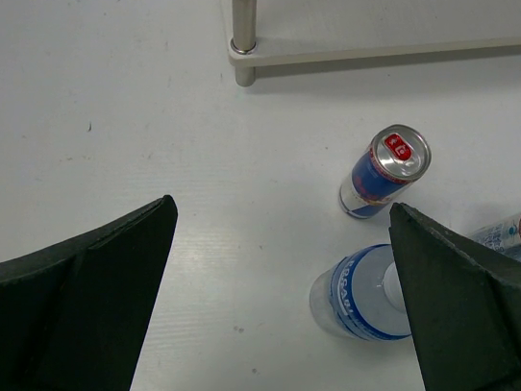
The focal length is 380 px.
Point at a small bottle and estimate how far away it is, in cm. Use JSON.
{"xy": [357, 302], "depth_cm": 23.8}
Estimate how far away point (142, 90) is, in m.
0.461
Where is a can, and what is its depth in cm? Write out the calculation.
Position in the image: (395, 159)
Endpoints: (363, 154), (400, 190)
Size in the image = √((400 - 363)² + (190 - 154)²) = 52 px
Physical size ≈ 4.5 cm
Distance = focal length · physical size / size in the image = 380 · 4.5 / 52 = 32.9 cm
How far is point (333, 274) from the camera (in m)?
0.301
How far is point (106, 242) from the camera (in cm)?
9.7
